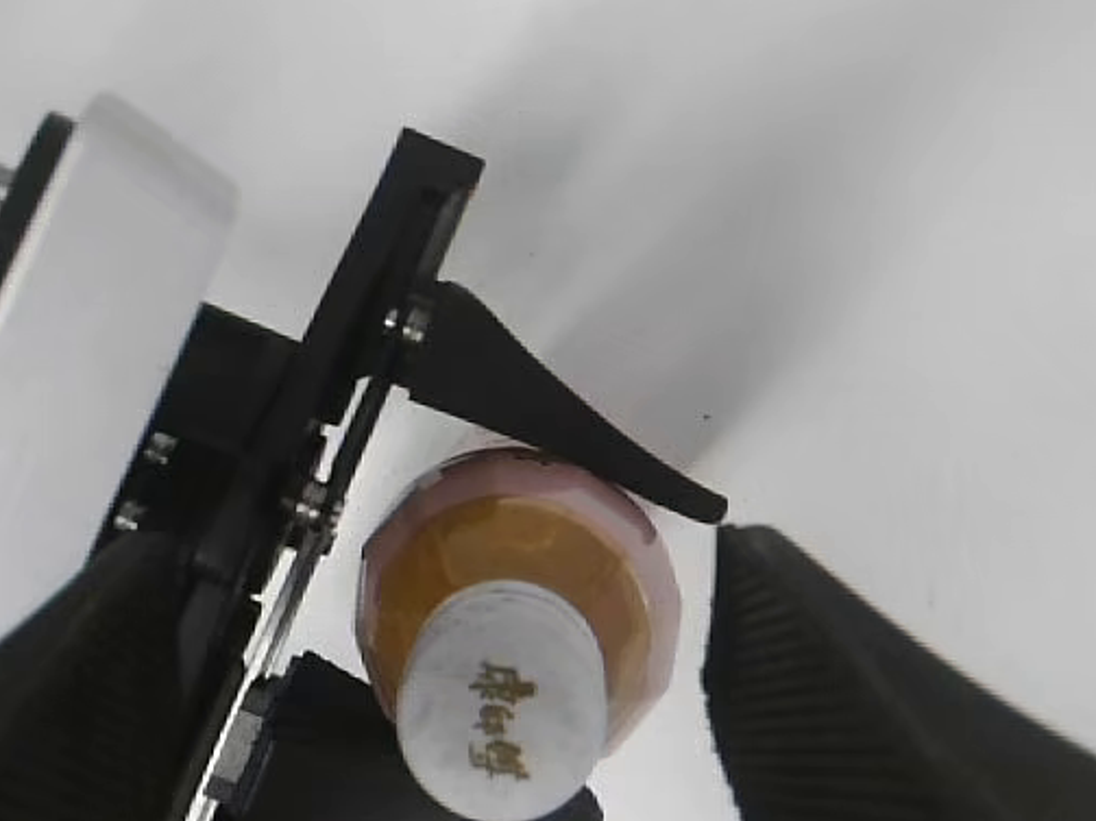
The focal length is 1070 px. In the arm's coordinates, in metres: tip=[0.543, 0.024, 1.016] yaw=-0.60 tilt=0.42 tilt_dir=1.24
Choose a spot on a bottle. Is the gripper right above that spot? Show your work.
Bottle: pixel (517, 623)
Where the gripper would land: (483, 521)
Offset right in the image: about 0.007 m
Offset up in the image: about -0.009 m
Image right, in the arm's axes = (cos(yaw), sin(yaw)) = (cos(-0.60), sin(-0.60)) = (0.825, -0.565)
Image up, in the arm's axes = (-sin(yaw), cos(yaw)) = (0.565, 0.825)
Move = offset right * image right + offset up * image up = 0.007 * (0.825, -0.565) + (-0.009) * (0.565, 0.825) = (0.001, -0.011) m
Target = tip + move = (0.543, 0.024) + (0.001, -0.011) = (0.544, 0.013) m
Distance to move = sqrt(0.001^2 + (-0.011)^2) = 0.011 m
Lined up (within 0.02 m)? 0.011 < 0.02, so yes
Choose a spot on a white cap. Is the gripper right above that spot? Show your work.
White cap: pixel (502, 693)
Where the gripper would land: (483, 521)
Offset right in the image: about 0.005 m
Offset up in the image: about -0.017 m
Image right, in the arm's axes = (cos(yaw), sin(yaw)) = (cos(-0.60), sin(-0.60)) = (0.825, -0.565)
Image up, in the arm's axes = (-sin(yaw), cos(yaw)) = (0.565, 0.825)
Move = offset right * image right + offset up * image up = 0.005 * (0.825, -0.565) + (-0.017) * (0.565, 0.825) = (-0.005, -0.017) m
Target = tip + move = (0.543, 0.024) + (-0.005, -0.017) = (0.538, 0.007) m
Distance to move = sqrt((-0.005)^2 + (-0.017)^2) = 0.018 m
Lined up (within 0.02 m)? 0.018 < 0.02, so yes
